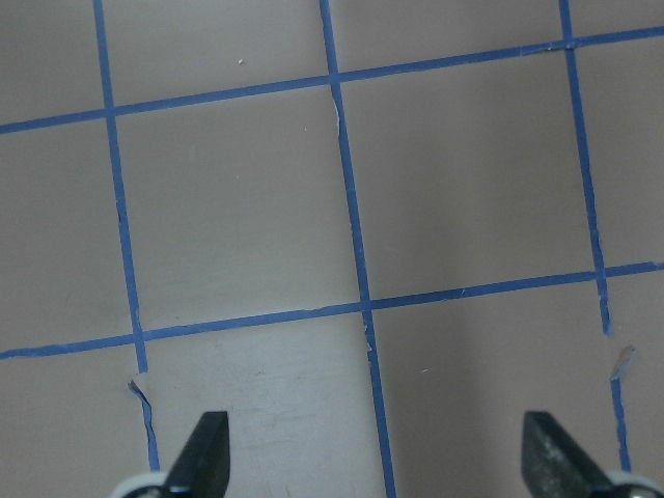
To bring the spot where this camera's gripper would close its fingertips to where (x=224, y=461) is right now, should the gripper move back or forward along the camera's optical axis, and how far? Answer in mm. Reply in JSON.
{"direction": "back", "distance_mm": 21}

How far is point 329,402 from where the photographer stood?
497mm

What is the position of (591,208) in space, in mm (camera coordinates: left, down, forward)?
(-261, -41, 491)

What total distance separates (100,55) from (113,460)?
0.43 metres

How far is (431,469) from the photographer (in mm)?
494

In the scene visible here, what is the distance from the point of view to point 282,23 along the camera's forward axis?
0.50 meters

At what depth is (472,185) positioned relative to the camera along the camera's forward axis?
0.49 metres

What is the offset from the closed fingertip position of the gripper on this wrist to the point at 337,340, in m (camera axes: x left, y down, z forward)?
(0.011, 0.038, 0.337)

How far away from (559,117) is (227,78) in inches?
13.64

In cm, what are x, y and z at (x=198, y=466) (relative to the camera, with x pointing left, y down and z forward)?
(3.3, 5.3, 11.5)

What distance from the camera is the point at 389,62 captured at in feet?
1.63

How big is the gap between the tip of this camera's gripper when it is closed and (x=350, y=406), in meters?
0.35

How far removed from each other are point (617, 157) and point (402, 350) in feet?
0.97

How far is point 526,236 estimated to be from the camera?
49.3 cm

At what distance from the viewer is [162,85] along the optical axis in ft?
1.66

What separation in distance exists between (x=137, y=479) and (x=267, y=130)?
39.1 centimetres

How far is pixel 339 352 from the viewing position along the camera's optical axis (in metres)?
0.50

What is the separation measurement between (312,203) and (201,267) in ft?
0.44

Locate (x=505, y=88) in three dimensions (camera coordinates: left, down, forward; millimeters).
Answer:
(-174, -164, 494)

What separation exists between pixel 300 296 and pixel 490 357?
205 millimetres

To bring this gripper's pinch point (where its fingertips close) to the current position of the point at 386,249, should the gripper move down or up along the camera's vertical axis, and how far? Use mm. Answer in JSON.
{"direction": "up", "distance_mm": 57}

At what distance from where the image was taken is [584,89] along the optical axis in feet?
1.61
